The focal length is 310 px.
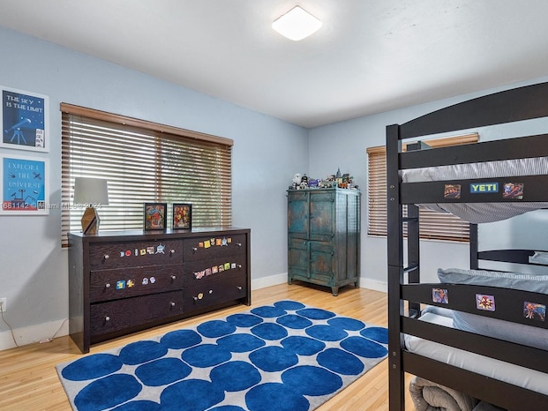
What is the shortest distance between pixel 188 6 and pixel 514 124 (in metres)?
3.26

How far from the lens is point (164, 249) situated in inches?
107

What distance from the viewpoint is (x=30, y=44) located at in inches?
94.4

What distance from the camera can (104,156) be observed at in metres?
2.83

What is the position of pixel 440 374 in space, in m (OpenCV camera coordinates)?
(0.74, 0.75, 1.36)

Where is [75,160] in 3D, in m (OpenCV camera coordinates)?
(-1.74, -0.39, 2.66)

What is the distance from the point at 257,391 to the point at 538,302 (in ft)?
4.72

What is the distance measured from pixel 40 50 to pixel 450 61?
11.3ft

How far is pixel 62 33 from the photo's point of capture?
7.71 feet

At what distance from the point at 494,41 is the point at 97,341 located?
12.7ft

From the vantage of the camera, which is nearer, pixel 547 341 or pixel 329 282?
pixel 547 341

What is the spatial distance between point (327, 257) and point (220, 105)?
7.66 ft

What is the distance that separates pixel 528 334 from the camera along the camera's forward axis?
1.18m

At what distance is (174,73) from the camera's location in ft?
9.86

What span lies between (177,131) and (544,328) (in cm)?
324

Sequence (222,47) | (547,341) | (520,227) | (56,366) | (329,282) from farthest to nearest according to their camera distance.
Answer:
1. (329,282)
2. (520,227)
3. (222,47)
4. (56,366)
5. (547,341)

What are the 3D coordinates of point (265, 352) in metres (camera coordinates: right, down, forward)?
(-0.07, 1.08, 2.25)

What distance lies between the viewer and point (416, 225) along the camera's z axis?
1.96m

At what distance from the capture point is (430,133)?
55.0 inches

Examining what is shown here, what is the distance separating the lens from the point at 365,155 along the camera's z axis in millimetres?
4246

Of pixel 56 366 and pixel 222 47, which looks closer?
pixel 56 366

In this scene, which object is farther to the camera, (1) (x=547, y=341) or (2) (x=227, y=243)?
(2) (x=227, y=243)

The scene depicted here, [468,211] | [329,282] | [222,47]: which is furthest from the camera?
[329,282]
